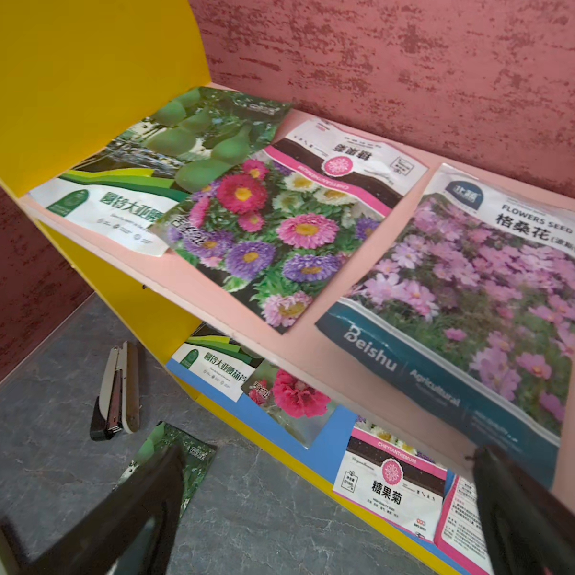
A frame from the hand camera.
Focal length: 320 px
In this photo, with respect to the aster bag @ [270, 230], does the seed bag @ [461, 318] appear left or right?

right

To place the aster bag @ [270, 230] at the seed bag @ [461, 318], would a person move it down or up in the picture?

down

